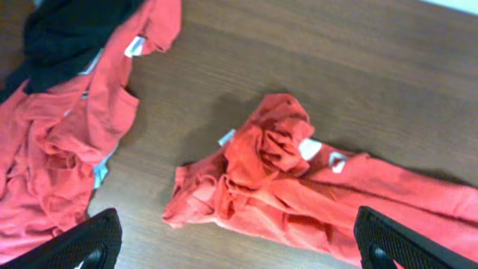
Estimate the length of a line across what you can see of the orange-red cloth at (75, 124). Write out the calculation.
True span ≈ 16.1 cm
Edges: (14, 93), (116, 145)
Apparent span = √((116 − 14)² + (145 − 93)²) = 114 px
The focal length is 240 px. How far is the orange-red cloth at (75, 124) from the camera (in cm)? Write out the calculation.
Depth = focal length × true span ÷ apparent span = 240 × 16.1 ÷ 114 = 33.9 cm
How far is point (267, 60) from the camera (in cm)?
41.1
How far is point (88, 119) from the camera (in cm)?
34.7
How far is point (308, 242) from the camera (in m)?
0.360
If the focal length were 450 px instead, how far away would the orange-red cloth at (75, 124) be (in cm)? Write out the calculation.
Depth = focal length × true span ÷ apparent span = 450 × 16.1 ÷ 114 = 63.6 cm
